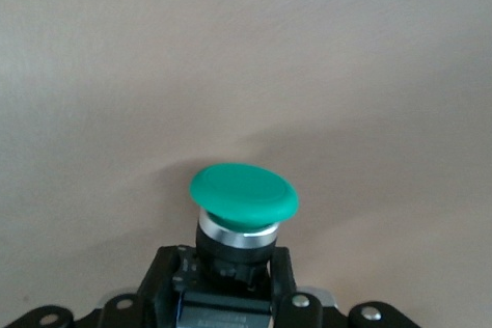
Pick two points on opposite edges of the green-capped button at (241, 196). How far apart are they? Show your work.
Actual size ≈ 3.8 cm
Opposite edges: (192, 196), (296, 196)
Size in pixels = 296 - 192 = 104 px
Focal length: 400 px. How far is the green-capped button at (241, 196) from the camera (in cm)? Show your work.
Distance = focal length · actual size / size in pixels = 400 · 3.8 / 104 = 14.6 cm
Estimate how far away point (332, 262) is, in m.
0.211
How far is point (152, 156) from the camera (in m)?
0.187
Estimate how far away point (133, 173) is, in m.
0.187
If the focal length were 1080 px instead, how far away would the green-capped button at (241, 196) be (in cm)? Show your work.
Distance = focal length · actual size / size in pixels = 1080 · 3.8 / 104 = 39.5 cm
